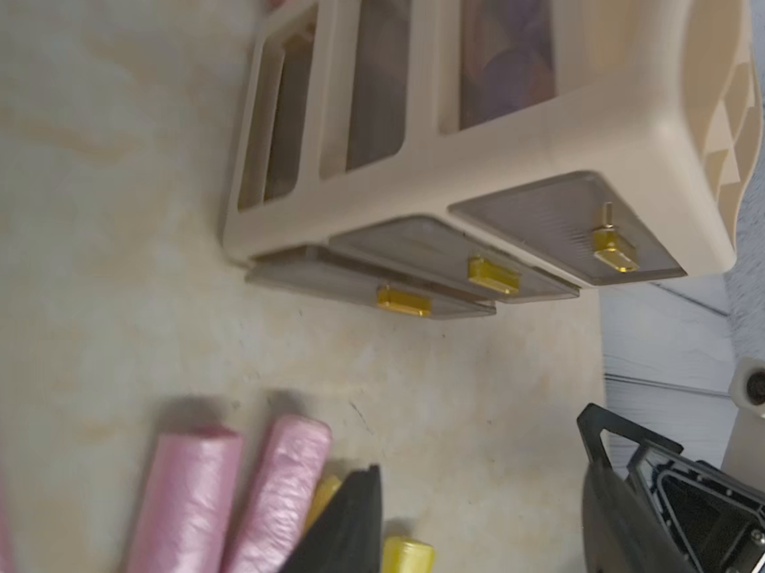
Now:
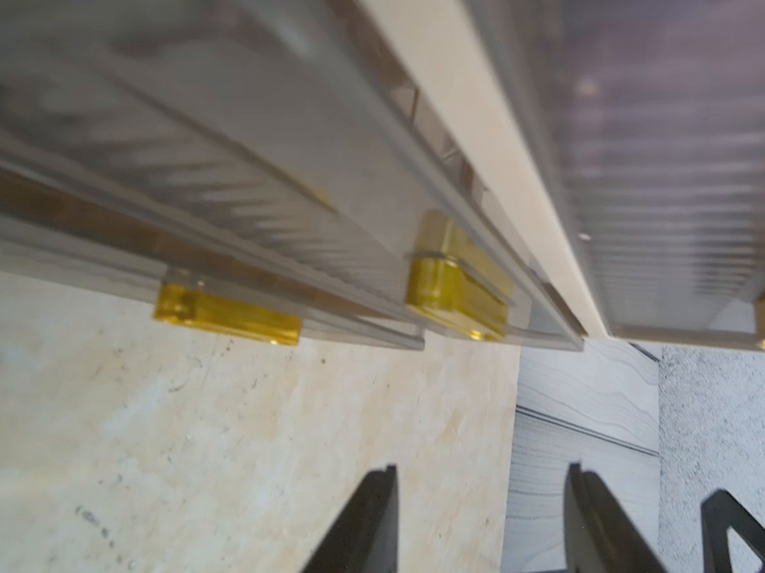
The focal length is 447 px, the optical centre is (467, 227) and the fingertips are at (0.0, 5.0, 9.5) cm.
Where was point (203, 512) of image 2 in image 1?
[397, 413]
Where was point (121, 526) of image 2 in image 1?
[366, 413]
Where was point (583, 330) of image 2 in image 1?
[575, 285]
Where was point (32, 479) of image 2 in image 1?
[334, 386]
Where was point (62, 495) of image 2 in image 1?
[343, 394]
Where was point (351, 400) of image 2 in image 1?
[465, 360]
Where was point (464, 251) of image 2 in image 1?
[487, 256]
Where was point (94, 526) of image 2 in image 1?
[356, 411]
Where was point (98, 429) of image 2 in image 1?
[351, 367]
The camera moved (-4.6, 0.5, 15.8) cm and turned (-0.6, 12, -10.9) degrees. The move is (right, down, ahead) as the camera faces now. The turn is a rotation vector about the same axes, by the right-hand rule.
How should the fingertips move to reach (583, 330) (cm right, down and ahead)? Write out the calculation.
In image 1: (575, 285)
Lens distortion: small
Corrected for the turn = (575, 285) rotated by (0.6, -12, 10.9) degrees = (468, 289)
Shift in x = 468 - 583 = -115 px
Pixels from centre = 468 - 467 = 1 px
Depth = (focal length * move right - pixels from centre * move ahead) / shift = (447 * (-4.6) - 1 * 15.8) / (-115) = (-2056.2 - 15.8) / (-115) = -2072 / (-115) = 18.0 cm
Right of the camera ~ 4.7 cm
Down from the camera ~ 3.9 cm
From the fingertips = (right, down, depth) - fingertips = (4.7, 3.9, 18.0) - (0.0, 5.0, 9.5) = (4.7, -1.1, 8.5) cm
Between the fingers? no
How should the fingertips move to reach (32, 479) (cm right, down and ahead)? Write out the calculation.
In image 1: (334, 386)
Lens distortion: small
Corrected for the turn = (334, 386) rotated by (0.6, -12, 10.9) degrees = (194, 356)
Shift in x = 194 - 32 = 162 px
Pixels from centre = 194 - 467 = -273 px
Depth = (focal length * move right - pixels from centre * move ahead) / shift = (447 * (-4.6) - (-273) * 15.8) / 162 = (-2056.2 - (-4313.4)) / 162 = 2257.2 / 162 = 13.9 cm
Right of the camera ~ -13.6 cm
Down from the camera ~ 7.3 cm
From the fingertips = (right, down, depth) - fingertips = (-13.6, 7.3, 13.9) - (0.0, 5.0, 9.5) = (-13.6, 2.3, 4.4) cm
Between the fingers? no
